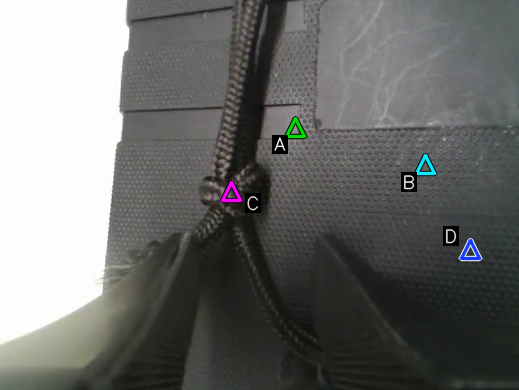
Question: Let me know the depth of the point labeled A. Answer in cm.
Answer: 12.9 centimeters

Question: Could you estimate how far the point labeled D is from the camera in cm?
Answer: 10.9 centimeters

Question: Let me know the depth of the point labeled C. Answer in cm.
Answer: 12.5 centimeters

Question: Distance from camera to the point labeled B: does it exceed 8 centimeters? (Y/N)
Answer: Y

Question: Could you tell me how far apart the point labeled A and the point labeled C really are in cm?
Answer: 2.9 centimeters

